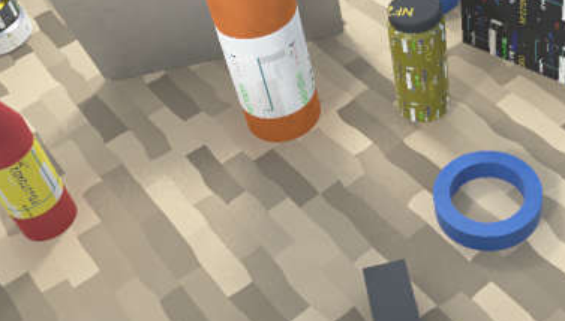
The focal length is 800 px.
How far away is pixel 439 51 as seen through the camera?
818 mm

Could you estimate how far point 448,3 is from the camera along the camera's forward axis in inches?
39.25

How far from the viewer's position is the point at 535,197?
76.7 cm

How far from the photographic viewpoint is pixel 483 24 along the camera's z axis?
91.9 centimetres

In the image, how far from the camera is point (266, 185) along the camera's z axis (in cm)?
88.1

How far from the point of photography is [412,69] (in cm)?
82.9

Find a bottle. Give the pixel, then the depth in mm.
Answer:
[255,14], 782 mm
